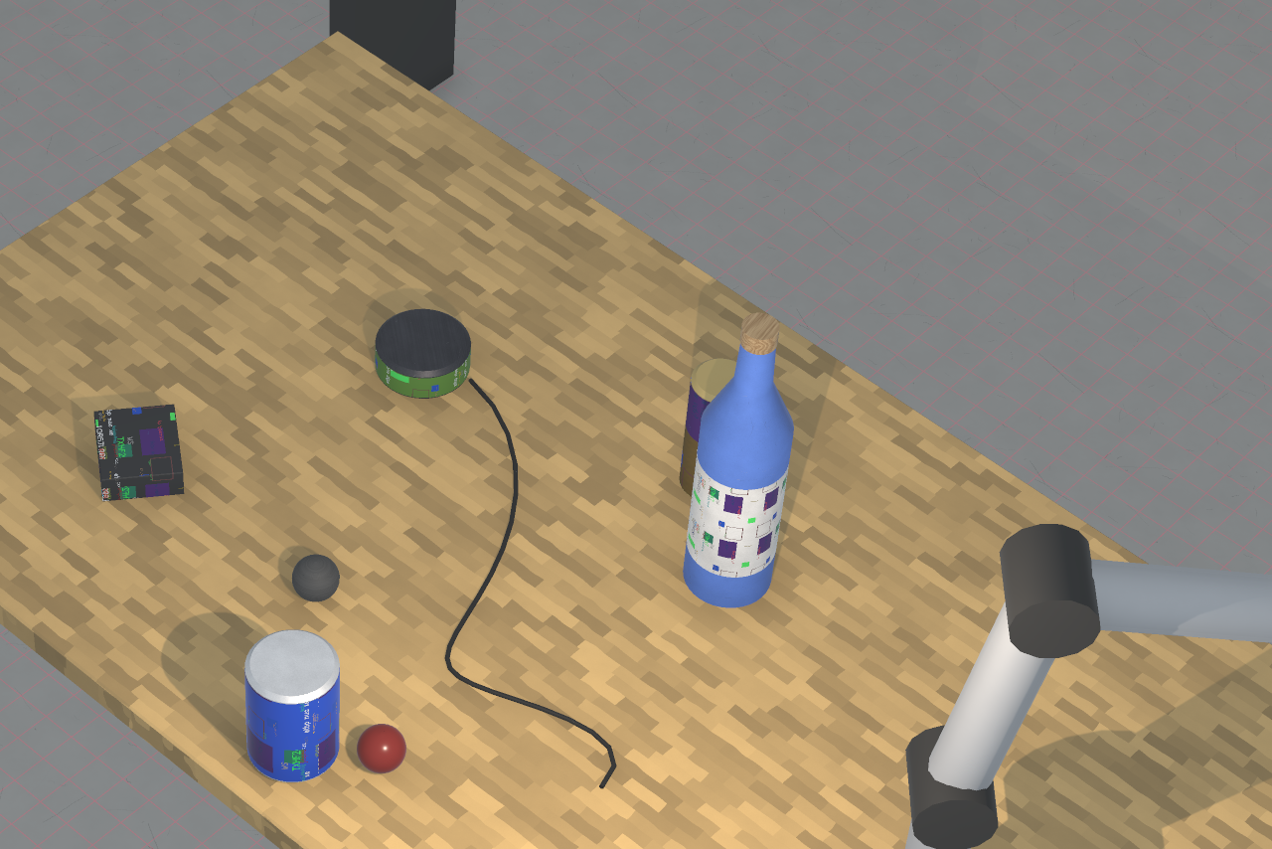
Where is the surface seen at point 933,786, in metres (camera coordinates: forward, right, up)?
(2.460, 0.218, -0.266)

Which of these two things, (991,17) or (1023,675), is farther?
(991,17)

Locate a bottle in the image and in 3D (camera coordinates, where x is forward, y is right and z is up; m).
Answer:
[740, 477], at (2.713, 0.085, -0.043)

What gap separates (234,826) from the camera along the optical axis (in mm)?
3574

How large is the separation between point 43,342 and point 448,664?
0.512 metres

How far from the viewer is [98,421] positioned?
2.891m

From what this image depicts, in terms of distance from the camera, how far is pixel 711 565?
280.0 cm

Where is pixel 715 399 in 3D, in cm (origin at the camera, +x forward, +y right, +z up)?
(270.9, 6.5, 2.0)

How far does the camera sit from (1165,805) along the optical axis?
2.723m

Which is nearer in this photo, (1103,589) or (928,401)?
(1103,589)

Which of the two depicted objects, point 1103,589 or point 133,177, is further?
point 133,177

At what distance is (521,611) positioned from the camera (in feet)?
9.235

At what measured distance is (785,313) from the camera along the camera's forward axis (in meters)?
4.155

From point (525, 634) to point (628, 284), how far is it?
0.428 metres

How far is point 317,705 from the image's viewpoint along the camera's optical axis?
8.570 feet

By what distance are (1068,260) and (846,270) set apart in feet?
0.944

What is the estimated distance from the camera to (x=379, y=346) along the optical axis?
2.966 m

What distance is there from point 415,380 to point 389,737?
0.403 metres
